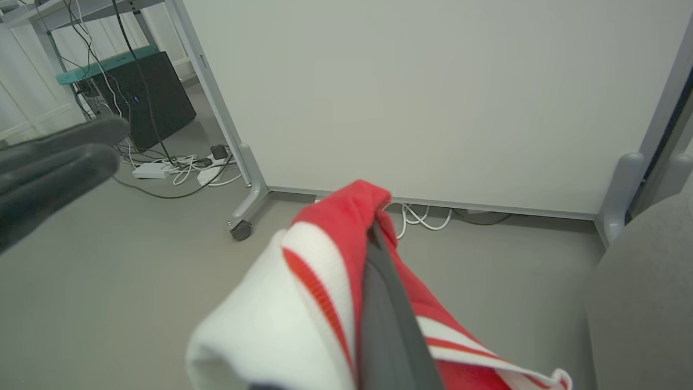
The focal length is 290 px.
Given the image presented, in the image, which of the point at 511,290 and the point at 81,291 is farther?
the point at 81,291

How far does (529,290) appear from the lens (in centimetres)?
58.7

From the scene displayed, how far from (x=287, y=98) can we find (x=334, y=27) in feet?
0.70

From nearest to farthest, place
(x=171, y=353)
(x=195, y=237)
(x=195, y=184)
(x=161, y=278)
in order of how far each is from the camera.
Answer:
(x=171, y=353)
(x=161, y=278)
(x=195, y=237)
(x=195, y=184)

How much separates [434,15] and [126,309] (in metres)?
1.01

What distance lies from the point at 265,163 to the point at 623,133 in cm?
86.4

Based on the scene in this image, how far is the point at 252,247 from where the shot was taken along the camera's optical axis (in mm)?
844

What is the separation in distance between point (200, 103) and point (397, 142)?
2.16 meters

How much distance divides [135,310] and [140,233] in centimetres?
36.8

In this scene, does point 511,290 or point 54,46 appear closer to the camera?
point 511,290

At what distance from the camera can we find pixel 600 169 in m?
0.55

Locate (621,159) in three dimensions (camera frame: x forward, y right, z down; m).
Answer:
(0.518, 0.531, -0.069)

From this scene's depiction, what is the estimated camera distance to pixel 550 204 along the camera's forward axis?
0.63 m

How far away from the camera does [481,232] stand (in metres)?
0.73

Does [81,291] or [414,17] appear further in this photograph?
[81,291]

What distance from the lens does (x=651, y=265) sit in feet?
0.95

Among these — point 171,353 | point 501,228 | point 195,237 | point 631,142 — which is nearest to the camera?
point 631,142

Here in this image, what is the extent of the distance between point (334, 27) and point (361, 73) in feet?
0.34

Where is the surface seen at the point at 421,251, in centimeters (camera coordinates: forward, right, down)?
(72.4, 19.1, 14.3)

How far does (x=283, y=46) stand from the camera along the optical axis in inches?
24.72

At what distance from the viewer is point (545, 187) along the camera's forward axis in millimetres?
612

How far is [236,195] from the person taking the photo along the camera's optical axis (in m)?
1.10

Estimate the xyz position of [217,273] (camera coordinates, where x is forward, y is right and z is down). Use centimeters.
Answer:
(79.3, -35.9, 21.8)
